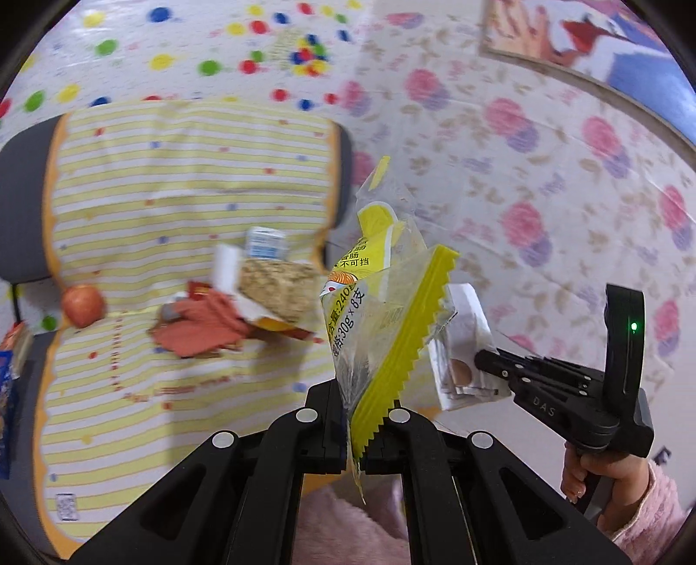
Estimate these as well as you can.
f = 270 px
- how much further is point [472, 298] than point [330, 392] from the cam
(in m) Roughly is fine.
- About 0.16 m
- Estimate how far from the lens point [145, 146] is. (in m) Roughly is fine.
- About 0.27 m
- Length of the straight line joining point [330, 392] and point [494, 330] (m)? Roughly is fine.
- About 0.67 m
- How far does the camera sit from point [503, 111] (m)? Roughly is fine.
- About 0.46 m
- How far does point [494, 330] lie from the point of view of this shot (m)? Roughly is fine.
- About 0.63 m
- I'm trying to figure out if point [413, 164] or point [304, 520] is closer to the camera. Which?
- Point [304, 520]
